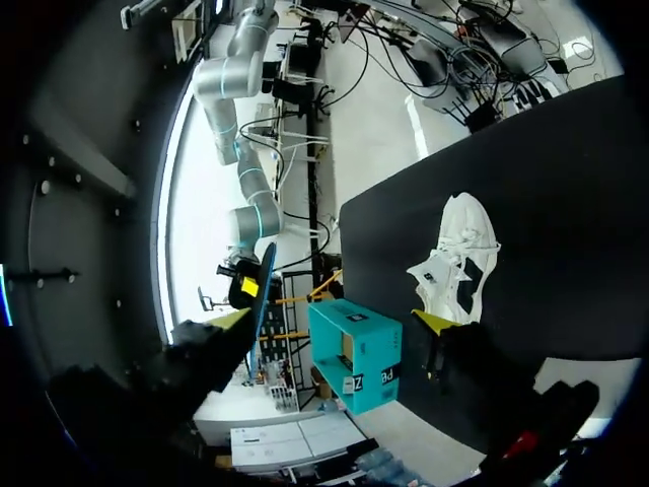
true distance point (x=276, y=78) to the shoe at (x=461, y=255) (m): 3.66
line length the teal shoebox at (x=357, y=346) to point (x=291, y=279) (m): 2.91
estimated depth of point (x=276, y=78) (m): 2.65
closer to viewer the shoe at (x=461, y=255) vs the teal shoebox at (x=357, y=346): shoe
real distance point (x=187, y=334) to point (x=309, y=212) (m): 3.49
